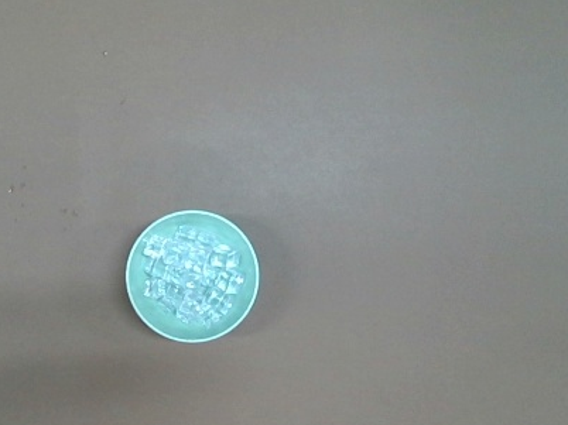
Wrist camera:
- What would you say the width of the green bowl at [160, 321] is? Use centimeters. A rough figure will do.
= 14
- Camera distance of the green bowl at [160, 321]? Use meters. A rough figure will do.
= 0.57
